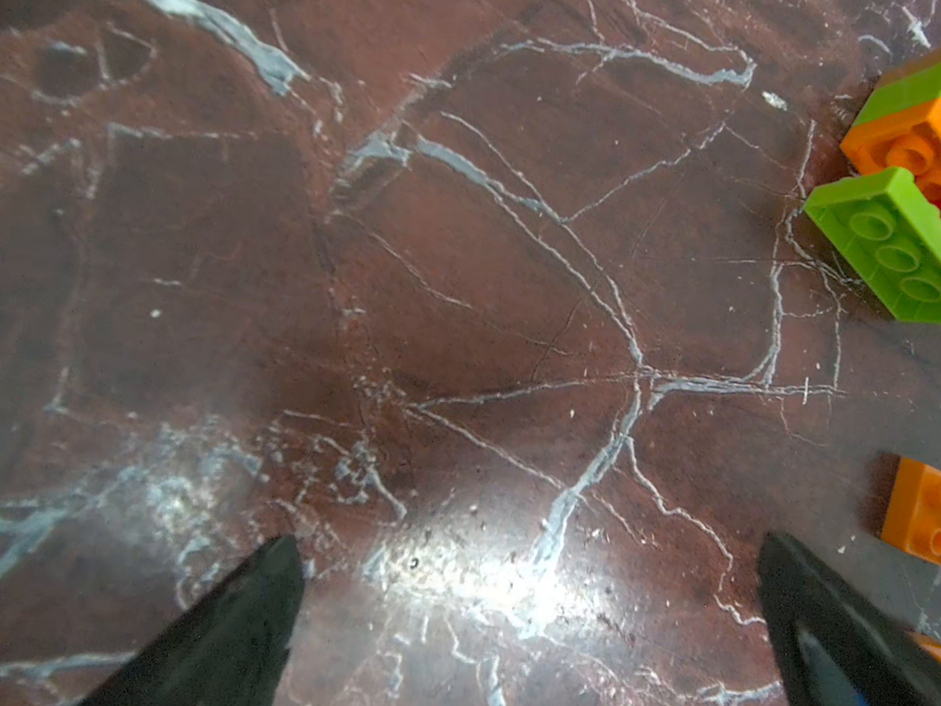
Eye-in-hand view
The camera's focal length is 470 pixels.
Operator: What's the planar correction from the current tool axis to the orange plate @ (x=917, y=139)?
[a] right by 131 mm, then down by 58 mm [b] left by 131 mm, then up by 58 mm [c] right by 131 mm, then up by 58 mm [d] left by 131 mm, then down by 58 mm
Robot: c
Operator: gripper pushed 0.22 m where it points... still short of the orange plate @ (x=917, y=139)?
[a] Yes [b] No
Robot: b
